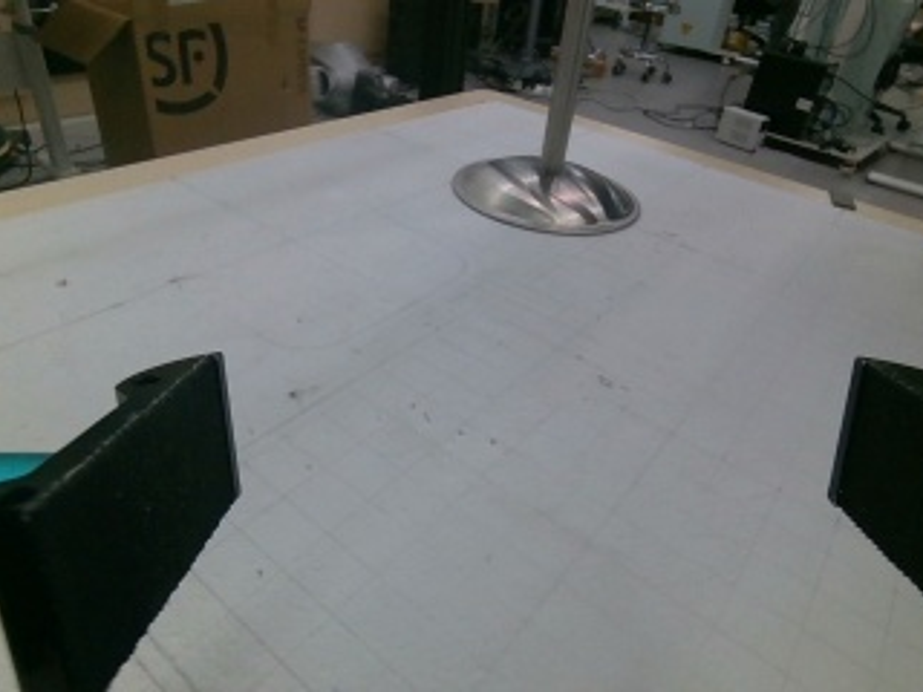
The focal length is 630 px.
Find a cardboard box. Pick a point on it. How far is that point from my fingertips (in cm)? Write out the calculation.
Where the fingertips would meet: pixel (523, 387), depth ≈ 11.4 cm
Cardboard box: pixel (197, 64), depth ≈ 154.6 cm
Ahead = object depth − fingertip depth = 154.6 − 11.4 = 143.2 cm
Right of the fingertips ≈ -68.8 cm
Down from the fingertips ≈ -70.7 cm
Straight-line distance = √(ahead² + right² + down²) = √(143.2² + (-68.8)² + (-70.7)²) = 173.9 cm
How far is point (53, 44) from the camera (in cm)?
147.8
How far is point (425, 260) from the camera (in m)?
0.39
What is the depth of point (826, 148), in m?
3.04
